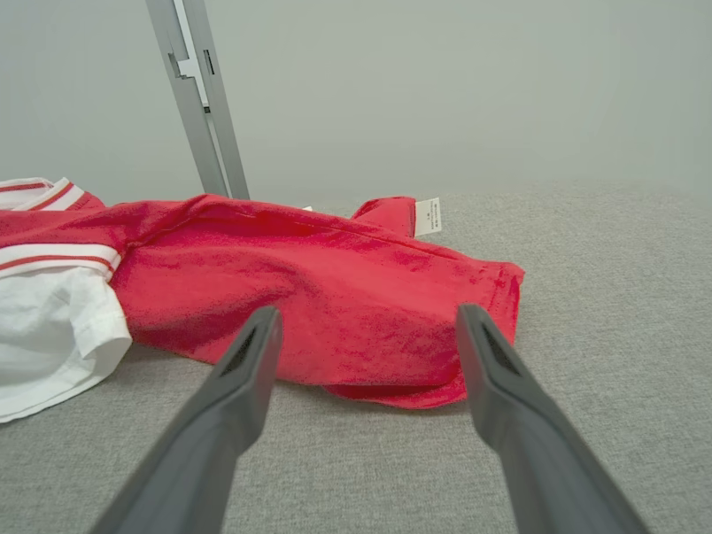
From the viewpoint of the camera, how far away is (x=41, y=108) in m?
0.71

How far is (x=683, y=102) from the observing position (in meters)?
0.76

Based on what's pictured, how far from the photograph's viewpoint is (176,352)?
10.50 inches

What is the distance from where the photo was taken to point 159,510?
58 millimetres

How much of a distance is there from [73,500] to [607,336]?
0.980 feet

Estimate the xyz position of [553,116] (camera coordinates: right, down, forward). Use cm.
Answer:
(34.0, -25.9, 76.1)

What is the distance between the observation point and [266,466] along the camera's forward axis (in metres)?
0.20

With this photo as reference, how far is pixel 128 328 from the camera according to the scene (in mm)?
261

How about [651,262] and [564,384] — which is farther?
[651,262]

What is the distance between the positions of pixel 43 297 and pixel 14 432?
0.08 m

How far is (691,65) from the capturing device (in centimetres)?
72.6

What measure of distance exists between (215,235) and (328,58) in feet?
1.71

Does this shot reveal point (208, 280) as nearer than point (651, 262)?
Yes

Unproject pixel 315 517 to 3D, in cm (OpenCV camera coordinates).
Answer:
(-1.7, 10.9, 18.5)

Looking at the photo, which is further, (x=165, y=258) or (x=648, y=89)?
(x=648, y=89)

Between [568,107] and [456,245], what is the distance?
0.55m

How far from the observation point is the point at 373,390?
0.754 feet
